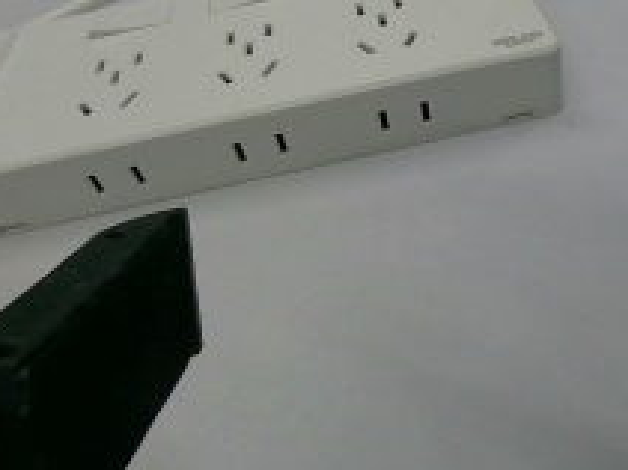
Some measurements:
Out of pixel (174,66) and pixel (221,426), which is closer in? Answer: pixel (221,426)
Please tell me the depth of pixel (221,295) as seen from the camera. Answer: approx. 7.0 in
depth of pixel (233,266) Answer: approx. 7.2 in
